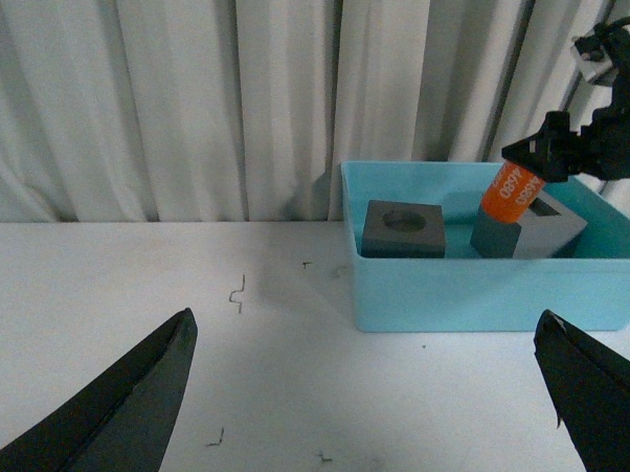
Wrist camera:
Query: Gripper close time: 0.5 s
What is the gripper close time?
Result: 0.5 s
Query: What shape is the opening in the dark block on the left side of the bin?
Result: The opening is round.
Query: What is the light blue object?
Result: An open bin
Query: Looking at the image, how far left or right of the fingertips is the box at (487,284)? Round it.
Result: Right: 6 inches
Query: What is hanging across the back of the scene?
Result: It is a pale, pleated curtain.
